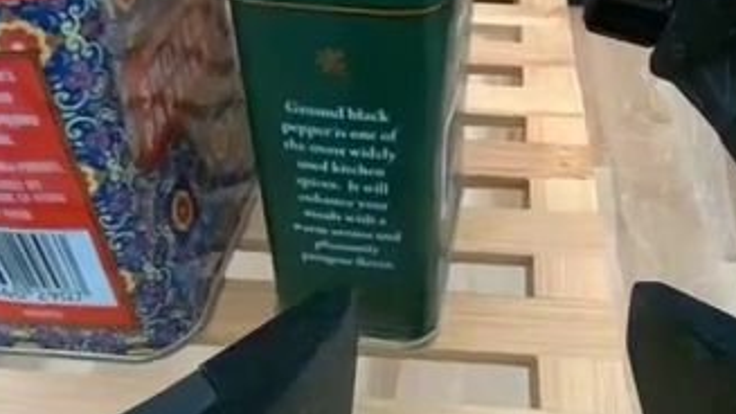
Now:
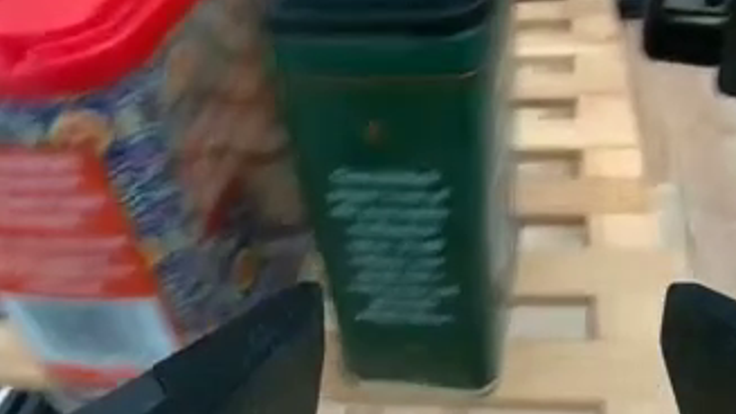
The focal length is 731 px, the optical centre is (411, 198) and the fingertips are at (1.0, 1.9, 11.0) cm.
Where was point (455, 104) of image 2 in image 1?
[413, 41]
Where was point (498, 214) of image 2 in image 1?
[445, 166]
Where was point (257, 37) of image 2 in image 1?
out of view
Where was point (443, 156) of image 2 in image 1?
[397, 95]
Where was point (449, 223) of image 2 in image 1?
[396, 168]
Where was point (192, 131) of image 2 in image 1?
[133, 60]
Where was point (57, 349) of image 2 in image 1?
out of view
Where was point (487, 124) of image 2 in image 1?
[443, 67]
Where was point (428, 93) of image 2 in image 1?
[387, 26]
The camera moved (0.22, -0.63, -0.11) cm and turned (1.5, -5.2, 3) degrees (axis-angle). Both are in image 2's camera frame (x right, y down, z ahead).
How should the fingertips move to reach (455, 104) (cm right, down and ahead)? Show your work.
Same point in image 1: (413, 41)
Lens distortion: small
Without the rotation = (413, 41) rotated by (-1.5, 5.2, -3) degrees = (472, 59)
Disparity in y = 59 - 104 = -45 px
Pixels from centre = 59 - 198 = -139 px
Depth = (focal length * move down - pixels from centre * move ahead) / disparity = (731 * (-0.63) - (-139) * (-0.11)) / (-45) = (-460.53 - 15.29) / (-45) = -475.82 / (-45) = 10.6 cm
Right of the camera = (x - centre x) * depth / focal length = (455 - 411) * 10.6 / 731 = 0.6 cm
Down from the camera = (y - centre y) * depth / focal length = (104 - 198) * 10.6 / 731 = -1.4 cm
From the fingertips = (right, down, depth) - fingertips = (0.6, -1.4, 10.6) - (1.0, 1.9, 11.0) = (-0.4, -3.3, -0.4) cm
Between the fingers? no
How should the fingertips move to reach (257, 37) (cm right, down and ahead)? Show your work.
Same point in image 1: out of view, so can't triangulate
Depth: about 14.5 cm
Right of the camera = (x - centre x) * depth / focal length = (257 - 411) * 14.5 / 731 = -3.1 cm
Down from the camera = (y - centre y) * depth / focal length = (37 - 198) * 14.5 / 731 = -3.2 cm
From the fingertips = (right, down, depth) - fingertips = (-3.1, -3.2, 14.5) - (1.0, 1.9, 11.0) = (-4.1, -5.1, 3.5) cm
Between the fingers? no
